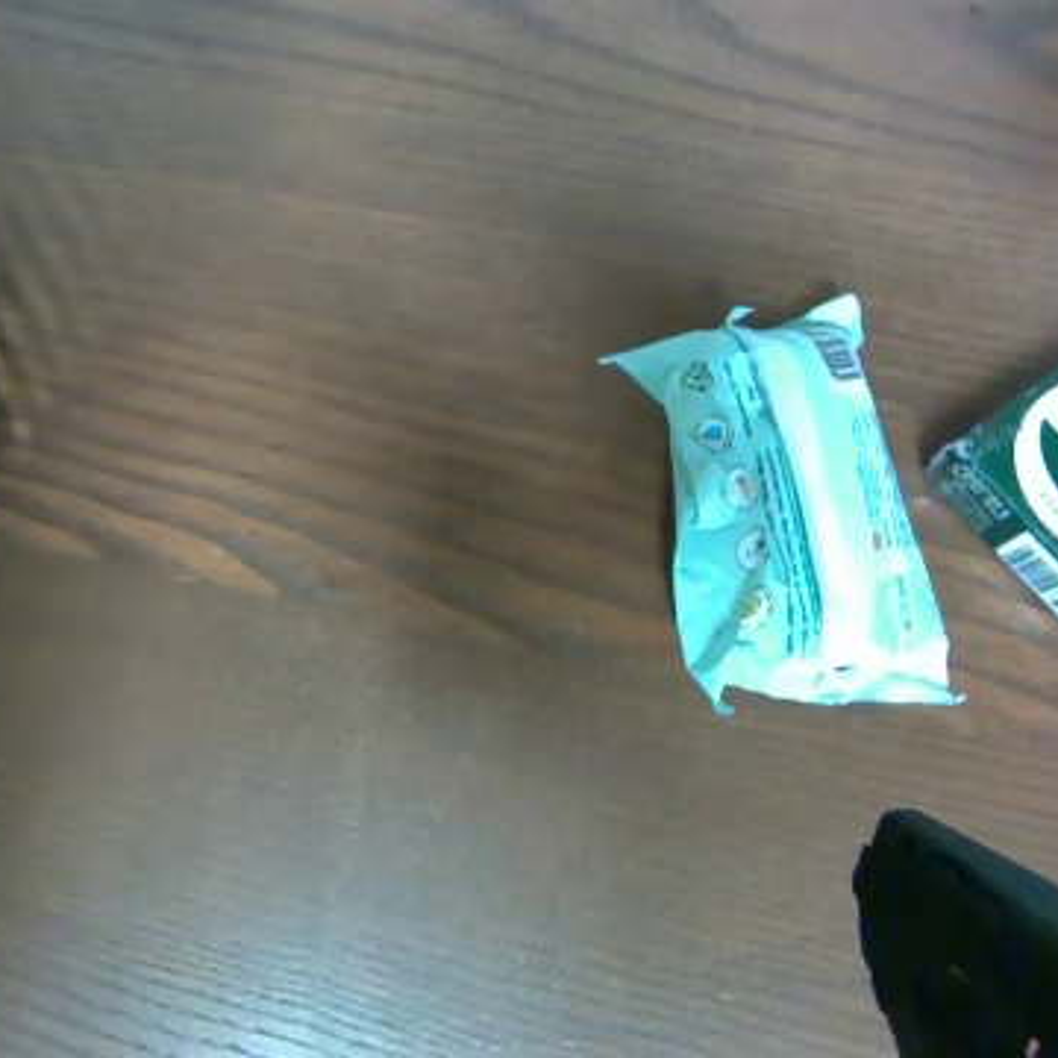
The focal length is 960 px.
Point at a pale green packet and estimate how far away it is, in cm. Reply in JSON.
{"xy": [809, 621], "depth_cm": 24.8}
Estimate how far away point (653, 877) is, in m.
0.266
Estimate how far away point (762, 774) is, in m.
0.271
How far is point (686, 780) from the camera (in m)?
0.273
